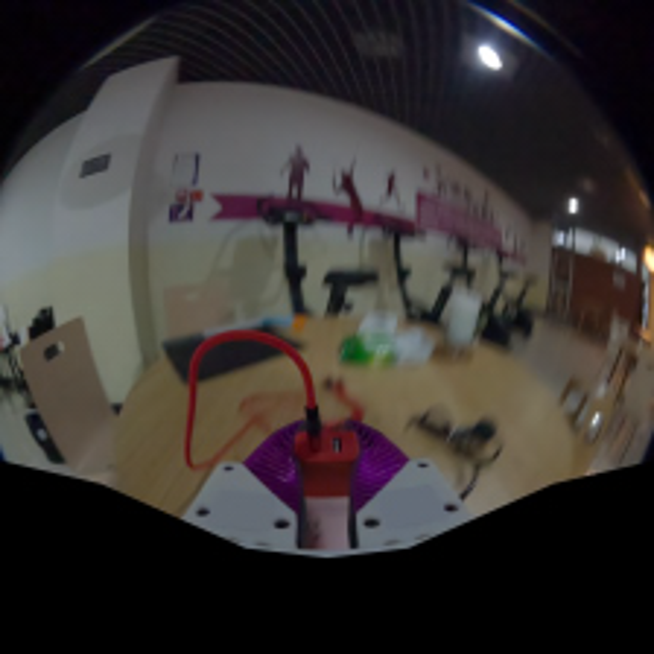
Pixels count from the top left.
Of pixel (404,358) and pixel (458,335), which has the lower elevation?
Pixel (404,358).

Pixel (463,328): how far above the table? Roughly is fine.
8 centimeters.

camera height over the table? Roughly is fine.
24 centimeters.

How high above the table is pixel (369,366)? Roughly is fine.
0 centimeters.

